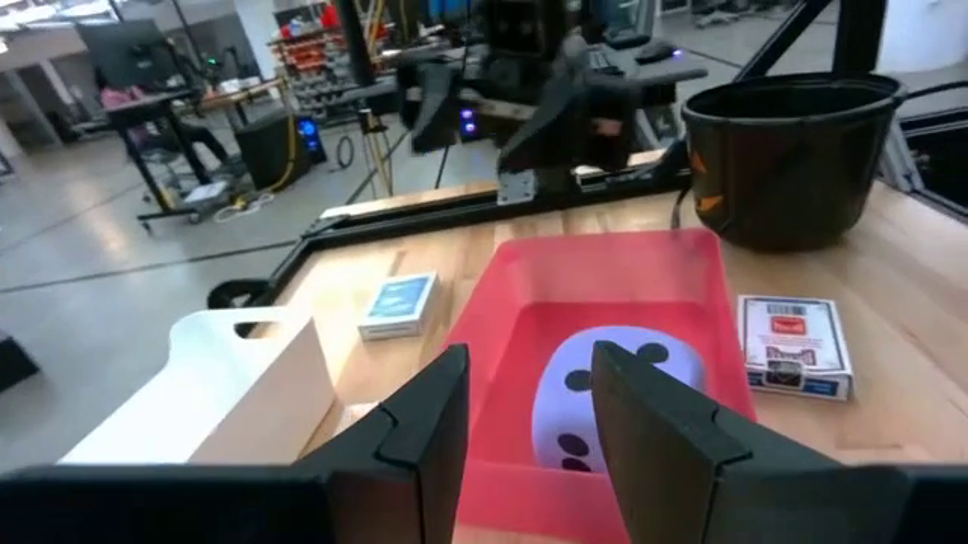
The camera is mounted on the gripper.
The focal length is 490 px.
Operator: Q: fingertip offset to the lilac die in gripper frame? Measure in metres.
Robot: I can touch the lilac die with my fingertips by moving 0.030 m right, 0.113 m down and 0.111 m forward.
